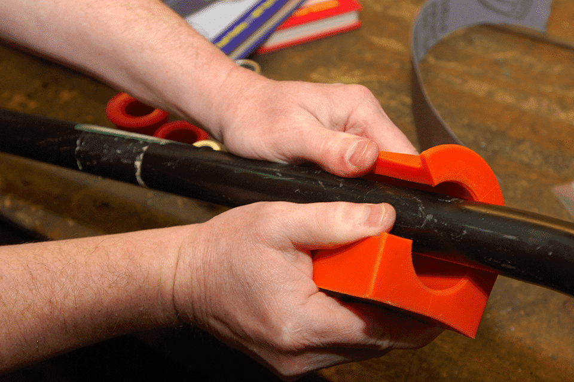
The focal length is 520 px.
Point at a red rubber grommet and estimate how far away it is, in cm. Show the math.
Pixel: (134, 115)
Endpoints: (106, 105), (162, 124)
Size in the image = √((162 − 106)² + (124 − 105)²) = 59 px
Real size ≈ 4.4 cm
Depth = focal length × real size / size in the image = 520 × 4.4 / 59 = 38.8 cm
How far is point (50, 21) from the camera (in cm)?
34.1
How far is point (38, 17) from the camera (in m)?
0.341
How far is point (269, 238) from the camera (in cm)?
24.9
